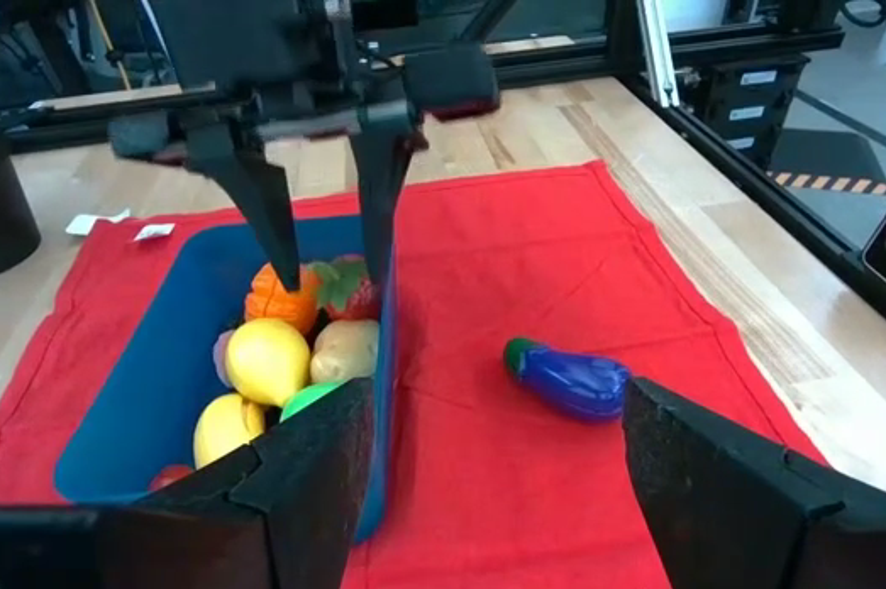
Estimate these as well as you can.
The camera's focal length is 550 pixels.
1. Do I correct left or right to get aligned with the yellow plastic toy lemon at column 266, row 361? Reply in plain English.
The yellow plastic toy lemon at column 266, row 361 is positioned to the gripper's left.
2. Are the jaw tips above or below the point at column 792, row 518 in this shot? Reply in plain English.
The jaw tips appear above the point at column 792, row 518 in the shot.
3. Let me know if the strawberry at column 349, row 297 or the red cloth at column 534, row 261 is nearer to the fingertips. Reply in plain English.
Between the strawberry at column 349, row 297 and the red cloth, the end effector is closest to the strawberry.
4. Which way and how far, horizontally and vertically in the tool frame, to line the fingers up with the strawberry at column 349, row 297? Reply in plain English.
The in-plane displacement from the gripper axis to the strawberry at column 349, row 297 amounts to 6.4 centimeters left and 3.7 centimeters down.
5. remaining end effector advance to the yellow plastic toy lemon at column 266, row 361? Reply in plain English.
To be level with the yellow plastic toy lemon at column 266, row 361, the gripper must still advance 15.6 centimeters.
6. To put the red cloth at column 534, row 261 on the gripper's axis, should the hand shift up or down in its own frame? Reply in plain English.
In the gripper's own frame, the vertical direction toward the red cloth at column 534, row 261 is down.
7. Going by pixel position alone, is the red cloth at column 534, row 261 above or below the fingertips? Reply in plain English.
In the picture, the red cloth at column 534, row 261 is above the fingertips.
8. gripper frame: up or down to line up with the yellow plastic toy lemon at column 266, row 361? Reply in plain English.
For pointing at the yellow plastic toy lemon at column 266, row 361, the required vertical shift in the gripper's frame is down.
